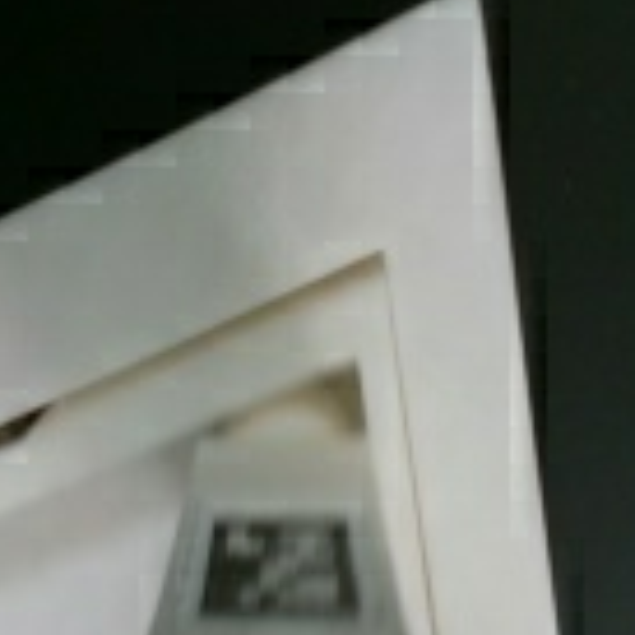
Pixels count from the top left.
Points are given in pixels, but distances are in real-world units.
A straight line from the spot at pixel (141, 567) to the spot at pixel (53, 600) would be 2.1 cm long.
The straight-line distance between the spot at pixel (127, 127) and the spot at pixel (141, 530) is 4.9 cm.
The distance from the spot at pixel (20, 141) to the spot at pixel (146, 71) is 2.8 cm.
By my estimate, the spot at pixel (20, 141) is 15.1 cm from the camera.
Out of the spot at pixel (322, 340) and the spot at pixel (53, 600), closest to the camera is the spot at pixel (322, 340).
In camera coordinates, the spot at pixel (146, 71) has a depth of 14.9 cm.
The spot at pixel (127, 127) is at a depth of 15.0 cm.
